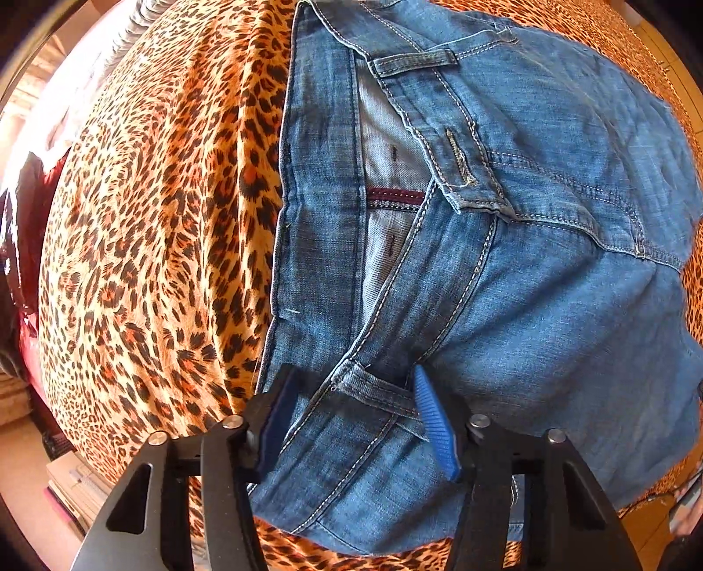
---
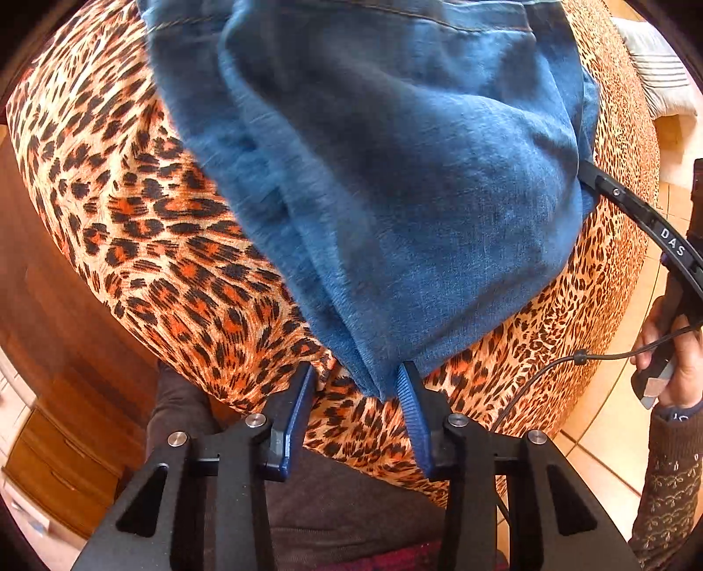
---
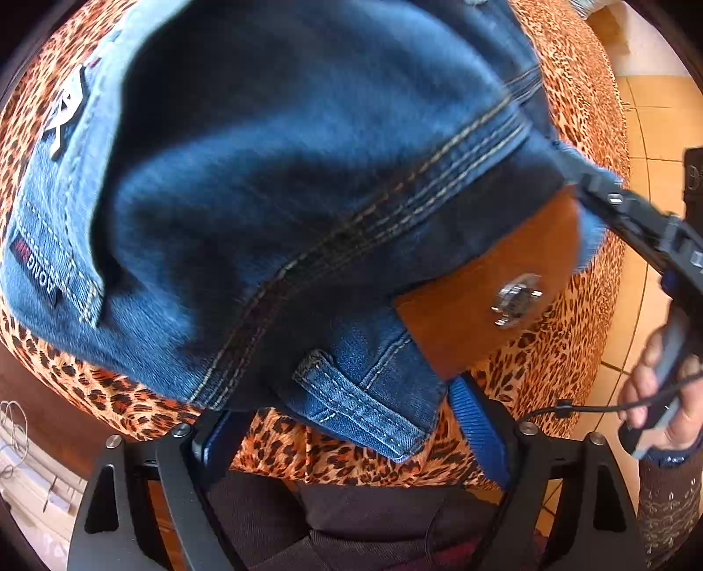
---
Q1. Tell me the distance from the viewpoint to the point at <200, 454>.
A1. It's roughly 6.8 centimeters from the lens.

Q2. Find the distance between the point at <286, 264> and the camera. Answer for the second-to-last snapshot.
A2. The camera is 9.9 centimeters from the point at <286, 264>.

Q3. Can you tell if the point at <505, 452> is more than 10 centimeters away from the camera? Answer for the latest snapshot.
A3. No

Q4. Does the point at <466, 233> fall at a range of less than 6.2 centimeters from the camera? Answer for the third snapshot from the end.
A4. No

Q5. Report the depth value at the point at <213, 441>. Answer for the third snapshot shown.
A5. About 7.4 centimeters.

